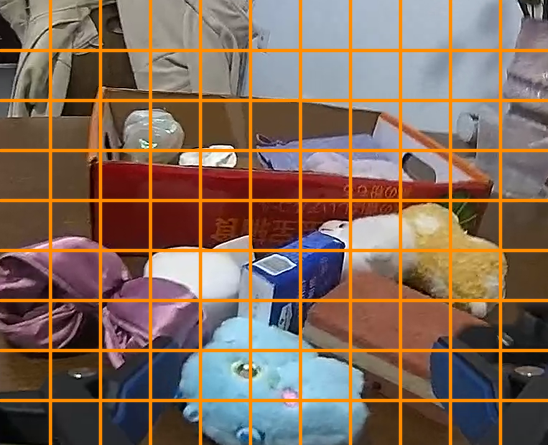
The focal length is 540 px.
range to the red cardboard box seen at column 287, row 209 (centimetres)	38.8
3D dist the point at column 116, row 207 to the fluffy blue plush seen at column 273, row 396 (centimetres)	18.5
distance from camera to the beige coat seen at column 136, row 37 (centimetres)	110.6
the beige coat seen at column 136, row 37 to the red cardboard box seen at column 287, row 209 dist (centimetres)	87.7
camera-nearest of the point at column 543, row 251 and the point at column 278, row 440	point at column 278, row 440
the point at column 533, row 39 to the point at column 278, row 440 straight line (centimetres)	75.6
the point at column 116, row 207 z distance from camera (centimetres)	34.8
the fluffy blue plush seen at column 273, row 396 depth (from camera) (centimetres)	22.2
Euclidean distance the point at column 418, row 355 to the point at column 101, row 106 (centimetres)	35.0
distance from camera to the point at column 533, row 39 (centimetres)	73.1
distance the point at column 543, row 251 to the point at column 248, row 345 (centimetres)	38.6
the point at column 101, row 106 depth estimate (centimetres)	46.4
